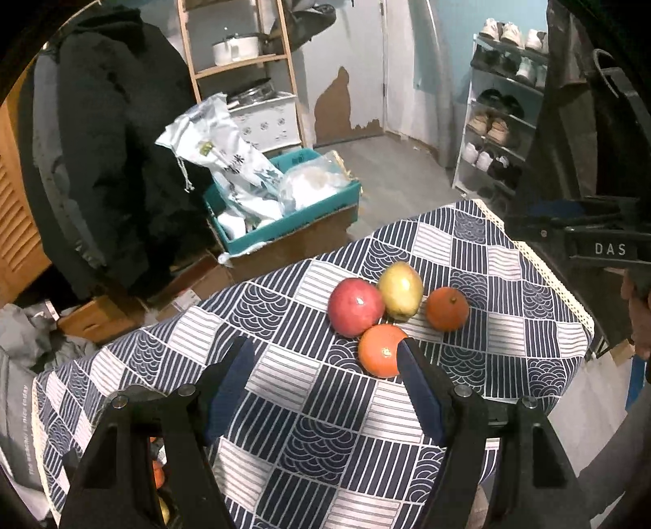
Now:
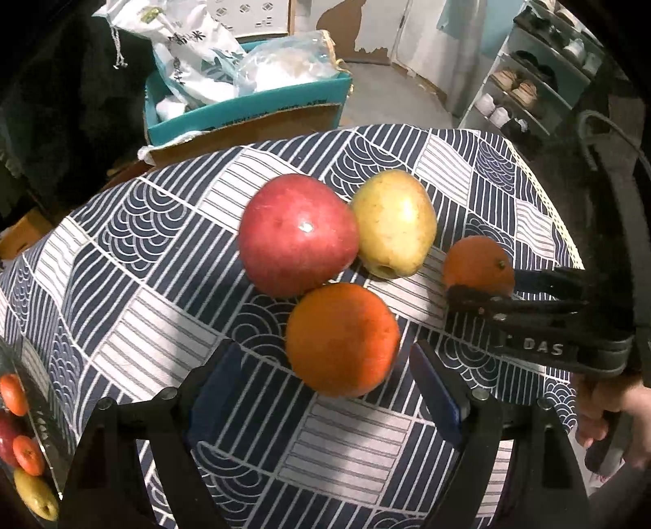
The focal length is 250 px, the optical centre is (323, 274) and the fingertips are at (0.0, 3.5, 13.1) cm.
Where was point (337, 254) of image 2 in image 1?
[376, 311]
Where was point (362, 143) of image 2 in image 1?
[377, 244]
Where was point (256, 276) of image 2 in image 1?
[341, 328]
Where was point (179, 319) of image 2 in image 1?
[297, 358]
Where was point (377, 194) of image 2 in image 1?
[389, 279]
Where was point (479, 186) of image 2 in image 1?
[458, 247]
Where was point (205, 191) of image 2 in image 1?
[296, 288]
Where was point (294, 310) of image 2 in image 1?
[361, 341]
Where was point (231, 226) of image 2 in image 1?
[316, 306]
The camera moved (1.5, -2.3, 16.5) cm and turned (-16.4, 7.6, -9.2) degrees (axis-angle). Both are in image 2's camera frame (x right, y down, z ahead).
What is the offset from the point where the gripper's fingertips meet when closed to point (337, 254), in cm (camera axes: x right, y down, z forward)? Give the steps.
In image 1: (376, 311)
Lens distortion: too large to triangulate
Depth by eye ≈ 12.8 cm
Right of the camera = (x − centre x) × depth ÷ focal length = (337 − 323) × 12.8 ÷ 250 = 0.7 cm
Down from the camera = (y − centre y) × depth ÷ focal length = (254 − 274) × 12.8 ÷ 250 = -1.0 cm
From the fingertips = (right, down, depth) − fingertips = (0.7, -1.0, 12.8) − (0.0, 3.5, 13.1) = (0.7, -4.5, -0.3) cm
Between the fingers? no
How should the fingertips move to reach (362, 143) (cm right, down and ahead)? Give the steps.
In image 1: (377, 244)
Lens distortion: too large to triangulate
Depth by eye ≈ 21.8 cm
Right of the camera ≈ 3.8 cm
Down from the camera ≈ -12.8 cm
From the fingertips = (right, down, depth) − fingertips = (3.8, -12.8, 21.8) − (0.0, 3.5, 13.1) = (3.8, -16.3, 8.7) cm
Between the fingers? no
